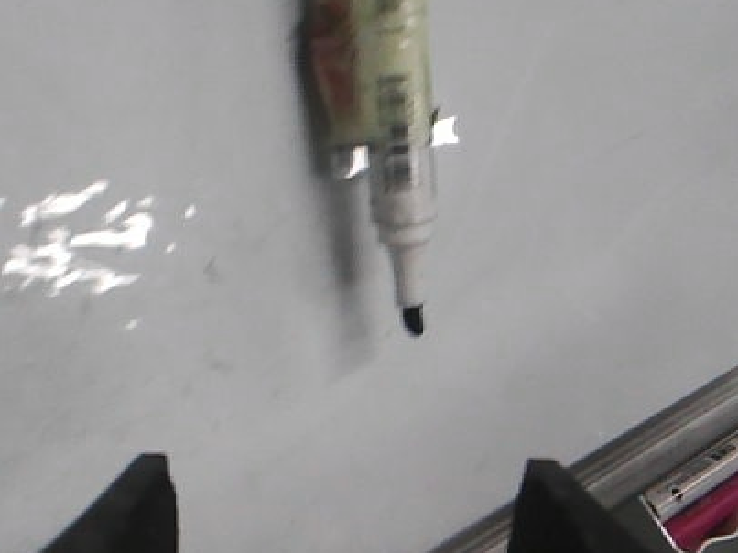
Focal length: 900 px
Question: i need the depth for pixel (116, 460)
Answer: about 0.188 m

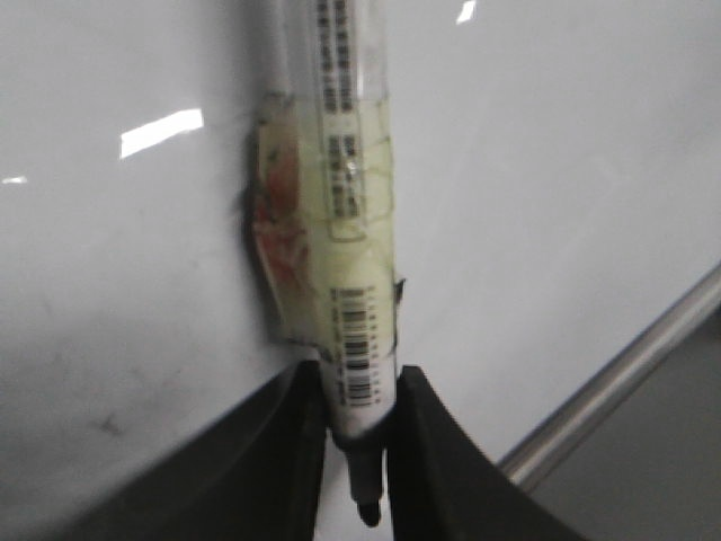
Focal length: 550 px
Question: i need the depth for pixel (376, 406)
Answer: about 0.100 m

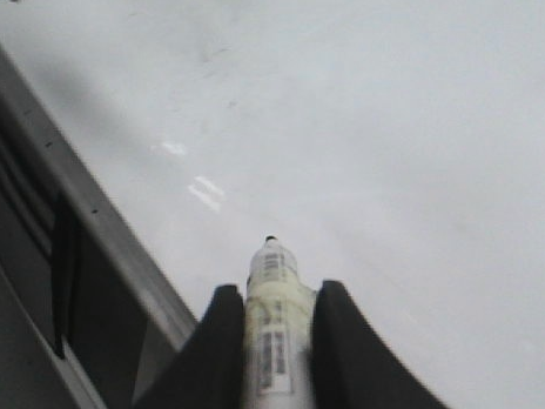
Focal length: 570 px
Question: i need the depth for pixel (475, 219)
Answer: about 0.273 m

